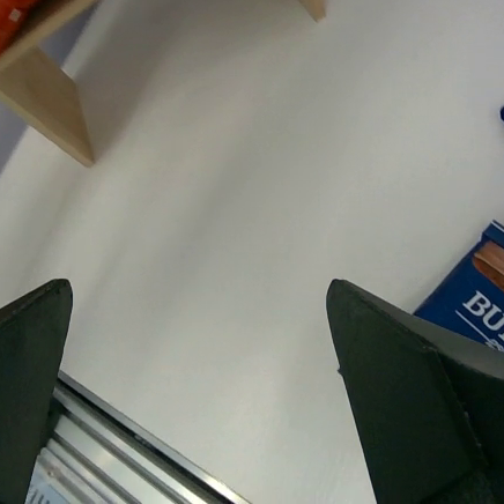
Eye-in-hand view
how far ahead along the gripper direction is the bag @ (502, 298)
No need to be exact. 11 centimetres
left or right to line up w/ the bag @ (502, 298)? Right
